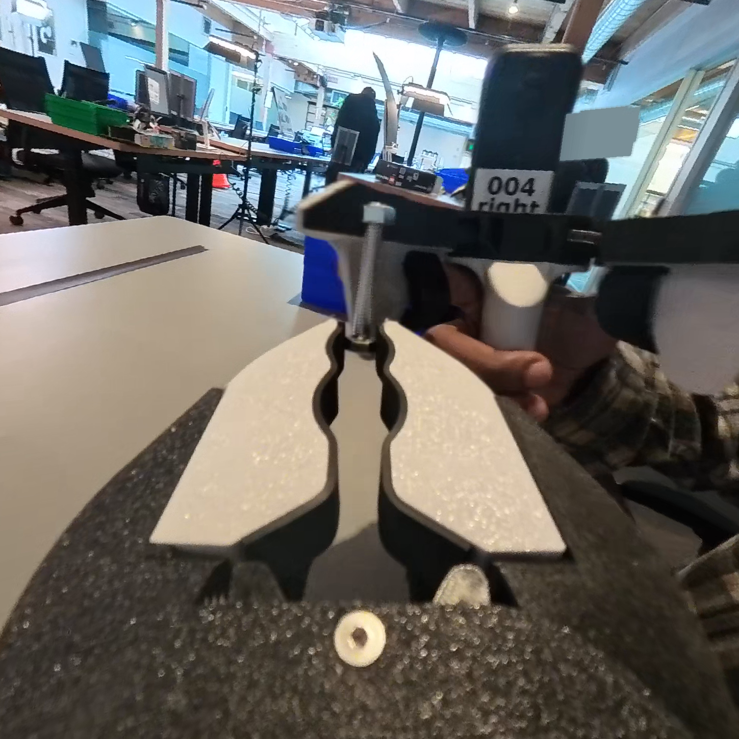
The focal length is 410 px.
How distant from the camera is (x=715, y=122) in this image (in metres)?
3.182

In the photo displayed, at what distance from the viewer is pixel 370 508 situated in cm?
27.1

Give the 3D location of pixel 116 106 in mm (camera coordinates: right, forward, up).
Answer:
(-2456, 3843, 2553)

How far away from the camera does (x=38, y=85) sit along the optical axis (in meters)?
2.520

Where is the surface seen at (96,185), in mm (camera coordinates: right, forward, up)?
(-2818, 4114, 1904)

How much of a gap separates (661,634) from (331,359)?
0.261 ft

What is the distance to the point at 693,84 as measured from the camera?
12.953 feet

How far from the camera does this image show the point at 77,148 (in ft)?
6.759

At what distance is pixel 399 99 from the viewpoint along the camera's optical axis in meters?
2.586

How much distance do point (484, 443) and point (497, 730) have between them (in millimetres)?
46

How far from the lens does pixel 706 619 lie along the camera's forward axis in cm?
29.6

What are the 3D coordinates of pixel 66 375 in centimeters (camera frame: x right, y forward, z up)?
(-23.4, 31.3, -0.3)

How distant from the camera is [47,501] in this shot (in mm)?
220

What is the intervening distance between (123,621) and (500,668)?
1.88 inches

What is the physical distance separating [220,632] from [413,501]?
35 millimetres

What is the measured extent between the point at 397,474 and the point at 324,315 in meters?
0.486

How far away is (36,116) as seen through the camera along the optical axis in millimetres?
1976
